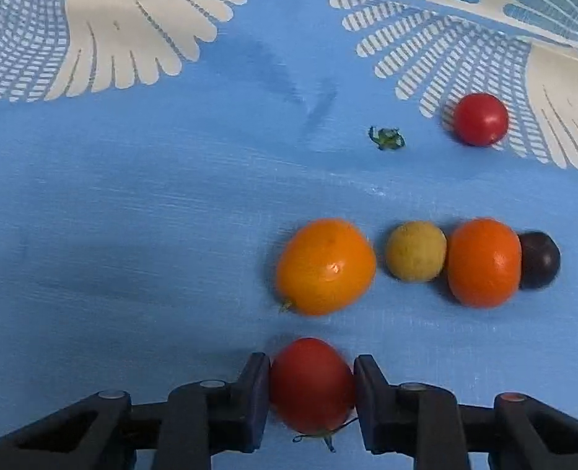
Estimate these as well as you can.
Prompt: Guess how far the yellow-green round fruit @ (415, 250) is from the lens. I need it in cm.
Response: Roughly 19.0 cm from the viewpoint.

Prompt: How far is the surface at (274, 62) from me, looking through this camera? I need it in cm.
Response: Its depth is about 24.2 cm.

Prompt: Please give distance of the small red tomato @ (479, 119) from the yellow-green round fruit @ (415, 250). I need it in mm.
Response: roughly 92 mm

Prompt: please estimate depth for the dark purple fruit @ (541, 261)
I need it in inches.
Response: The camera is 7.4 in from the dark purple fruit @ (541, 261).

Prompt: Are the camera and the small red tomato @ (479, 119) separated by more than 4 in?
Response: yes

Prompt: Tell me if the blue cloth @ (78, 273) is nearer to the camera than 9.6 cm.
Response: no

